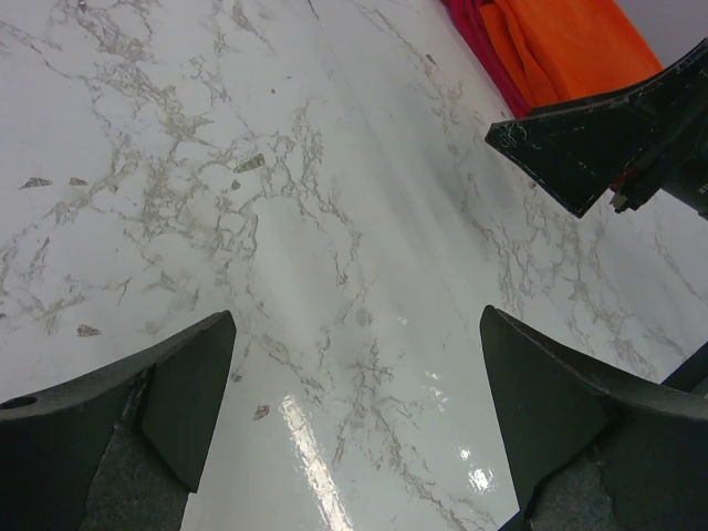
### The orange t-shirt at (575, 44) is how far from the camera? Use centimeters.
46.7 centimeters

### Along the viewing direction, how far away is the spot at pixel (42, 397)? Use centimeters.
7.6 centimeters

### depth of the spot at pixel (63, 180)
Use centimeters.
25.0 centimeters

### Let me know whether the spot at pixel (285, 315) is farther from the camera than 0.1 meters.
Yes

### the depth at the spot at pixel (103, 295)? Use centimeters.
23.9 centimeters

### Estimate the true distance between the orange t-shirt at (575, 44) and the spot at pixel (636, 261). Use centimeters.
24.6 centimeters

